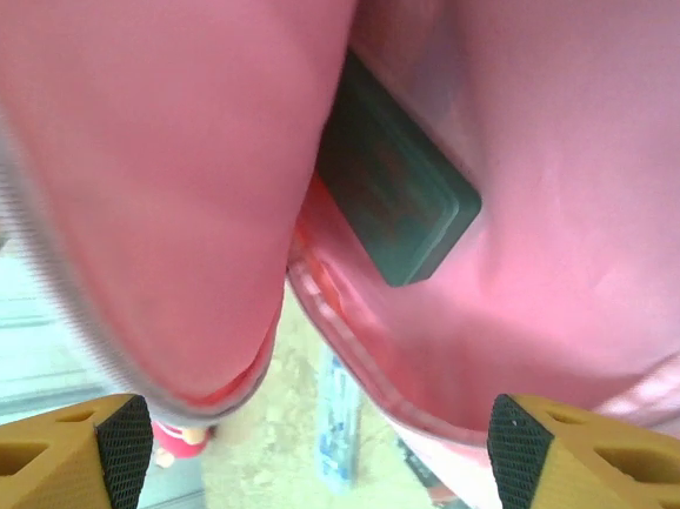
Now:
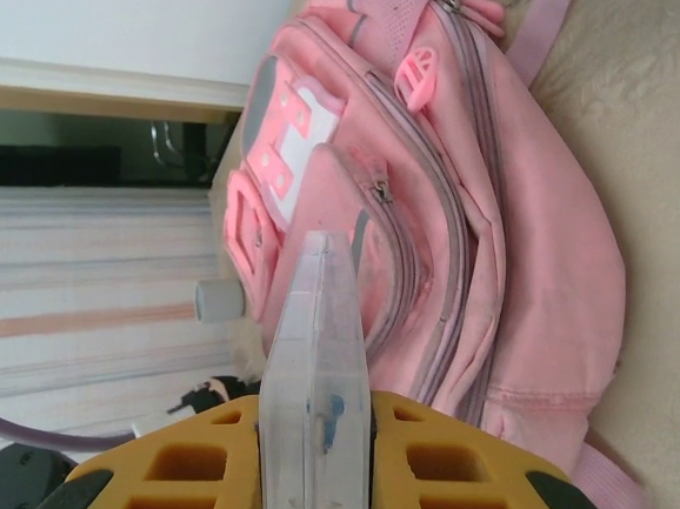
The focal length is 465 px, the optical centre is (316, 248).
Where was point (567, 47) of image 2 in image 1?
out of view
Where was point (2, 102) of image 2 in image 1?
out of view
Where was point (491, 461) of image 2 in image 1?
on the gripper
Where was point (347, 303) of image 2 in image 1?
moved
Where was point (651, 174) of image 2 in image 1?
out of view
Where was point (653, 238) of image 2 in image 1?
out of view
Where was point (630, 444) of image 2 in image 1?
out of view
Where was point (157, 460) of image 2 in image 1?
on the gripper
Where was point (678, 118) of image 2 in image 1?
out of view
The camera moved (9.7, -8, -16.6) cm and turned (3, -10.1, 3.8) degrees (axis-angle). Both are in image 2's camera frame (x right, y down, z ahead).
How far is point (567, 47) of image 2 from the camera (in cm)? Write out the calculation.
Same point in image 1: out of view, so can't triangulate
Depth by eye ≈ 24.5 cm
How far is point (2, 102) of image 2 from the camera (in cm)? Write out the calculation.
Same point in image 1: out of view, so can't triangulate
Depth by eye ≈ 72.6 cm
